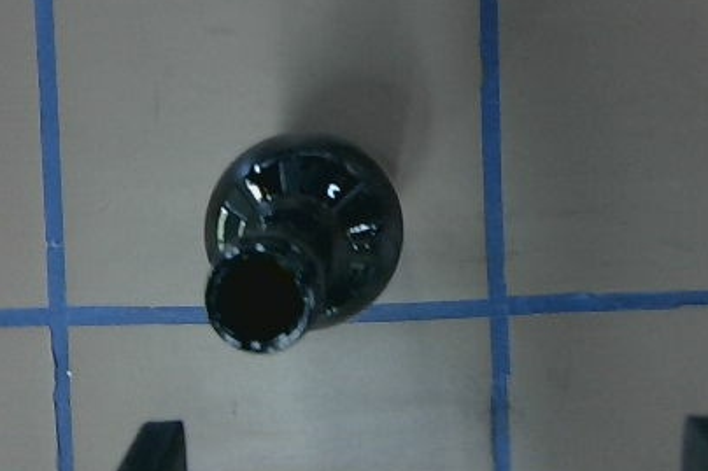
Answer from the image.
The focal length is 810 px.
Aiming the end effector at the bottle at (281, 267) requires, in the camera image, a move up.
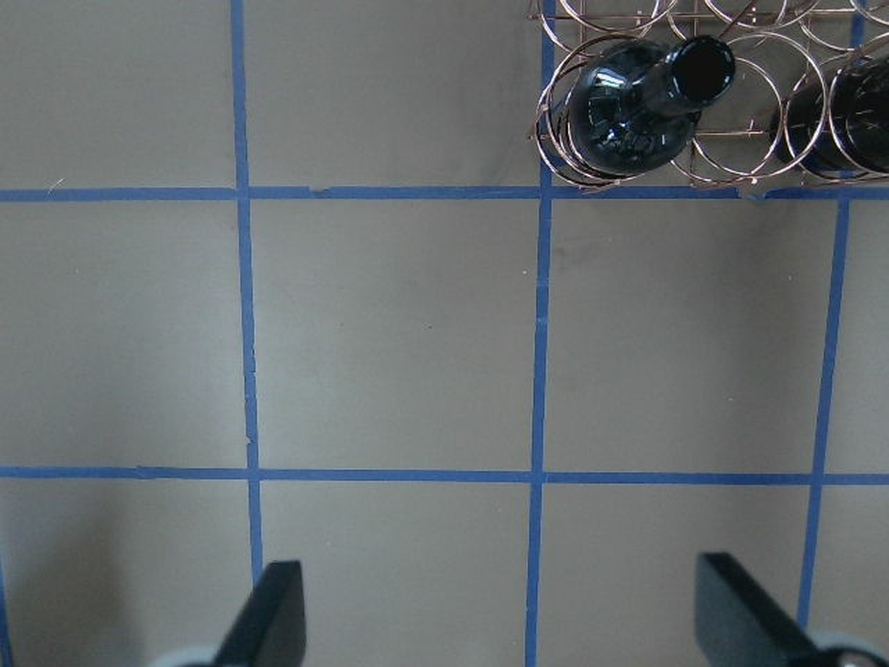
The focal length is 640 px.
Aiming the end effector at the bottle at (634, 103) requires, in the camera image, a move up.
